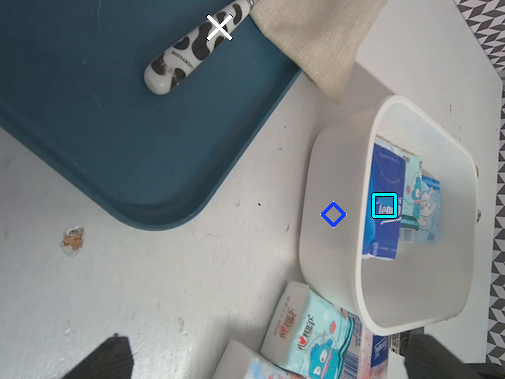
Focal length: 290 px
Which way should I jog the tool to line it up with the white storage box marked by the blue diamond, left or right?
Right.

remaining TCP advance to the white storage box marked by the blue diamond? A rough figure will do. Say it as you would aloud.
One hundred seventeen millimetres.

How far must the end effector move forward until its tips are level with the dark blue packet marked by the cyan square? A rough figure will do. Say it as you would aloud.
One hundred twenty-nine millimetres.

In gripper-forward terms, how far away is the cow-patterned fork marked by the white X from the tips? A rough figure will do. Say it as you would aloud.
One hundred thirty-two millimetres.

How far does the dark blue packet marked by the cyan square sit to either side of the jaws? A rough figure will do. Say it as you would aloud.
One hundred three millimetres to the right.

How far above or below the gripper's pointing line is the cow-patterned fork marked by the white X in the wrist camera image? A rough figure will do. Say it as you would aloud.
Eighty-one millimetres up.

